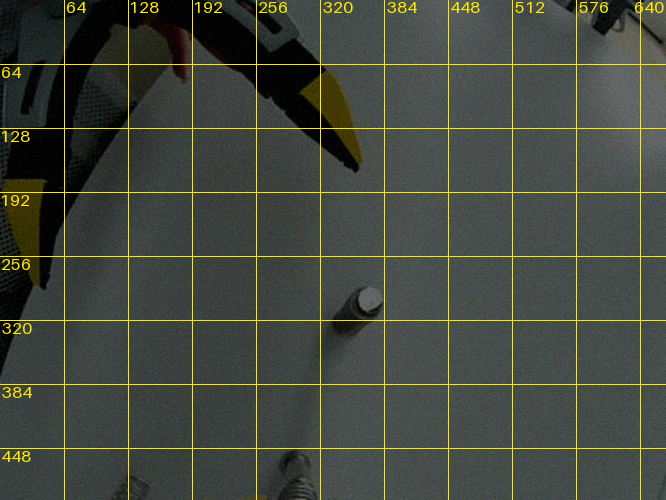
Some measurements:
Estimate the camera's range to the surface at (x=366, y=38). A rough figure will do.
Roughly 32cm from the viewpoint.
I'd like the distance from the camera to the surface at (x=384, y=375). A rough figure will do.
Maybe 21cm.
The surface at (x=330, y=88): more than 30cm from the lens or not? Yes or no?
no
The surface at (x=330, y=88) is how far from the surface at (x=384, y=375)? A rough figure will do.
About 16cm apart.
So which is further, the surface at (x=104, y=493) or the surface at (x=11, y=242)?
That's the surface at (x=11, y=242).
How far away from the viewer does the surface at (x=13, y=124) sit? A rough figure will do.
11cm, roughly.
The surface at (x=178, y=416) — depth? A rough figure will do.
About 18cm.
